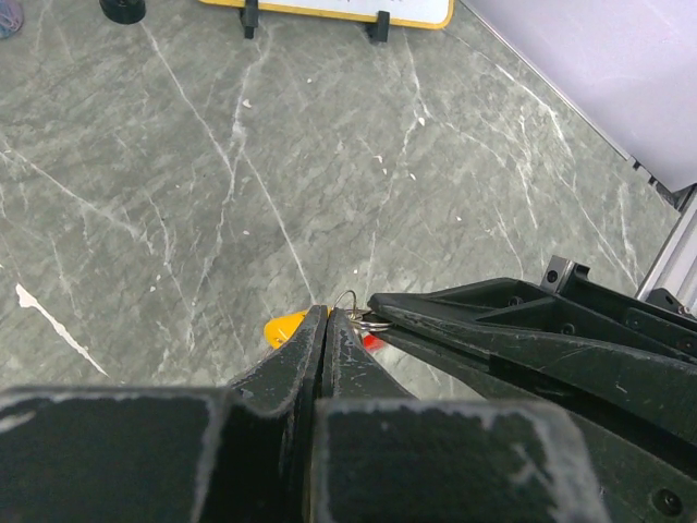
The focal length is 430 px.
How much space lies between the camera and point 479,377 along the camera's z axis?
0.502 ft

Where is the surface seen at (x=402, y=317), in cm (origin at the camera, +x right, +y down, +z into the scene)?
(2.1, 2.0, 16.2)

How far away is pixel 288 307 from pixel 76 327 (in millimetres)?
168

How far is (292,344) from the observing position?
0.344 feet

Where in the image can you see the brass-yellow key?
[284, 326]

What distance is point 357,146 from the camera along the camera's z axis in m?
0.454

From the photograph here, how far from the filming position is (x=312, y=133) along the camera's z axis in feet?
1.456

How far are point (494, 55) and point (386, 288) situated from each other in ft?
1.191

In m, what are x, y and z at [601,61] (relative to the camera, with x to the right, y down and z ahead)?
(0.334, -0.266, 0.554)

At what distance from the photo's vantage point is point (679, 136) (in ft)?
1.814

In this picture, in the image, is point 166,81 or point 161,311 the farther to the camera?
point 166,81

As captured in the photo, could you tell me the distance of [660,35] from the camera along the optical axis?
1.631ft

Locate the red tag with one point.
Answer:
(374,343)

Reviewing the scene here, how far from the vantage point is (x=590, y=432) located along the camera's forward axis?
14.1 cm

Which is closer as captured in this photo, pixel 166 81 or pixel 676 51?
pixel 166 81

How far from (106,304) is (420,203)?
311mm

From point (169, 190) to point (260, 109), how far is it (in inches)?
5.01

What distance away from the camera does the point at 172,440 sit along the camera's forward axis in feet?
0.110

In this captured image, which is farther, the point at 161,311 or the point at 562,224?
the point at 562,224
